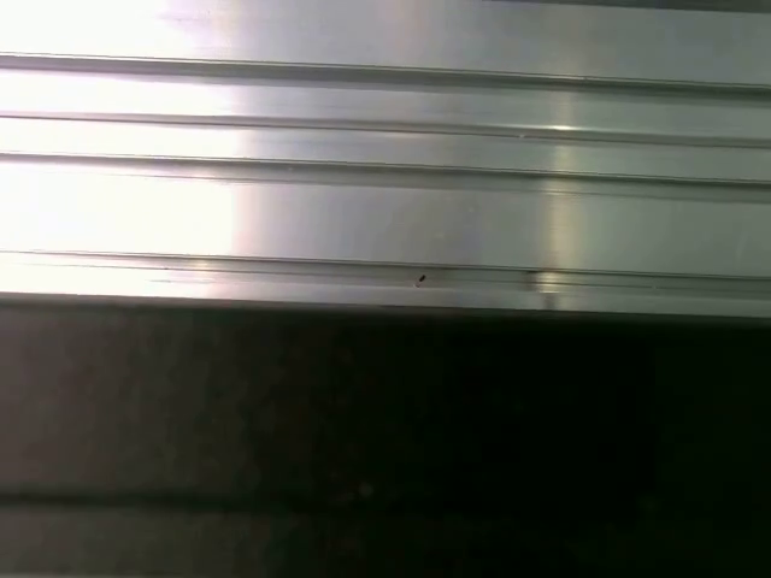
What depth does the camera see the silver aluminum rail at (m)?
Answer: About 0.196m.
